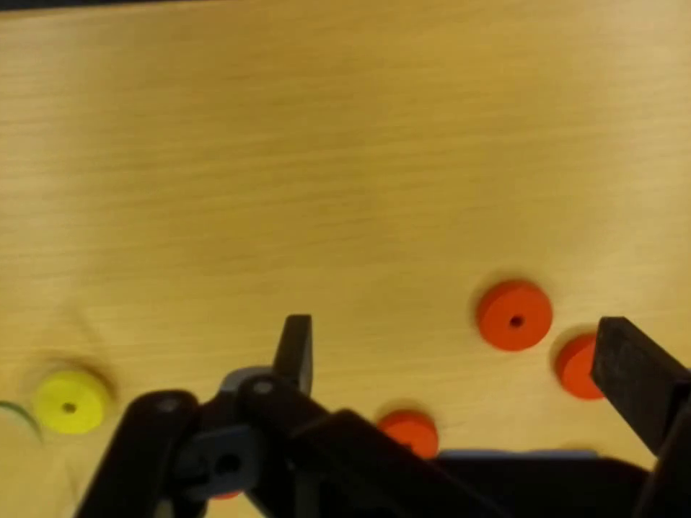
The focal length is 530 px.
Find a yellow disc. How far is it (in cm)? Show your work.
Location: (69, 396)
Edges: (32, 402), (110, 402)
Span in the image = 110 - 32 = 78 px
Actual span ≈ 4.1 cm
Depth = focal length × actual span / span in the image = 530 × 4.1 / 78 = 27.9 cm
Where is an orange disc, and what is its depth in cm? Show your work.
Location: (515, 307)
Edges: (478, 326), (550, 304)
Span in the image = √((550 - 478)² + (326 - 304)²) = 75 px
Actual span ≈ 3.7 cm
Depth = focal length × actual span / span in the image = 530 × 3.7 / 75 = 26.1 cm
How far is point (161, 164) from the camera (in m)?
0.239
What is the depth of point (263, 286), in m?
0.266
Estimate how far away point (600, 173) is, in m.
0.244
